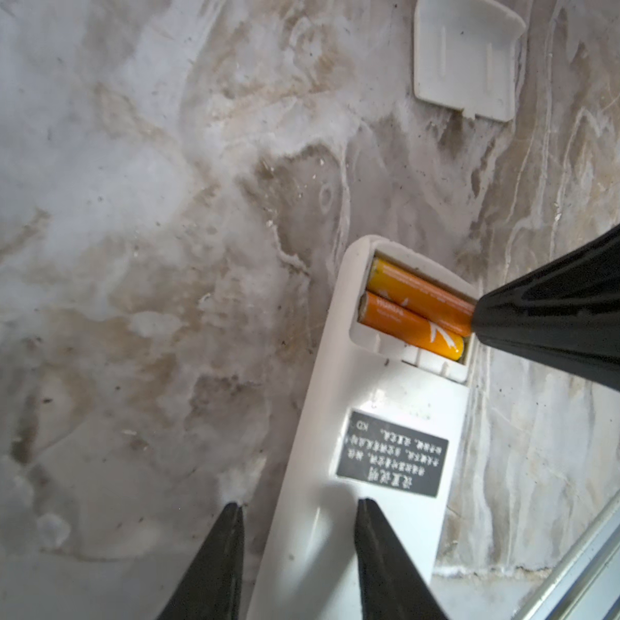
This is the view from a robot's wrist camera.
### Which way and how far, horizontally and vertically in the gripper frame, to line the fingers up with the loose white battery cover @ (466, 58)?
6.7 cm right, then 11.4 cm up

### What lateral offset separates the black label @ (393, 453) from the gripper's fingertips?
2.9 cm right

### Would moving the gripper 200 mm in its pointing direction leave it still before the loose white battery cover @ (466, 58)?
no

